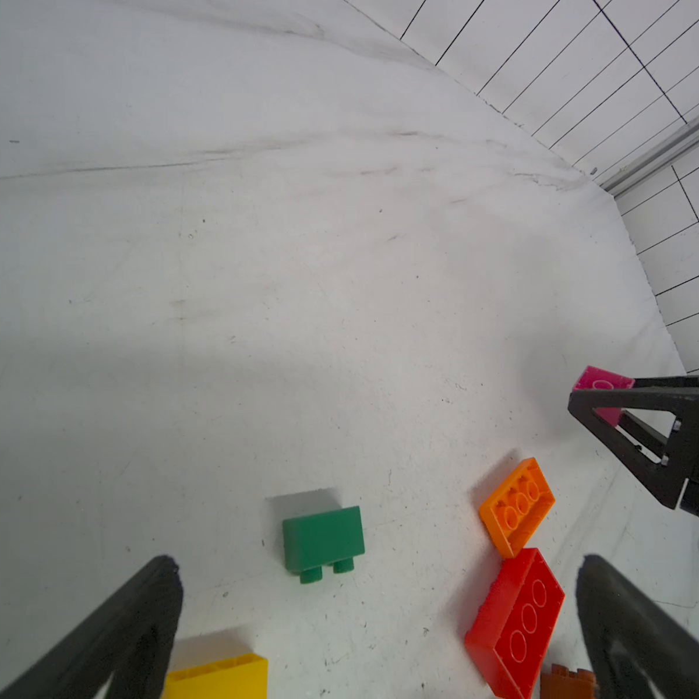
Query: Would shoving the orange brick at (516, 508) leftward bring it closer to the middle of the picture?
Result: Yes.
Query: With the origin at the orange brick at (516, 508) and x increasing to the right in the image, is the green brick at (322, 537)'s x coordinate negative or positive?
Result: Negative.
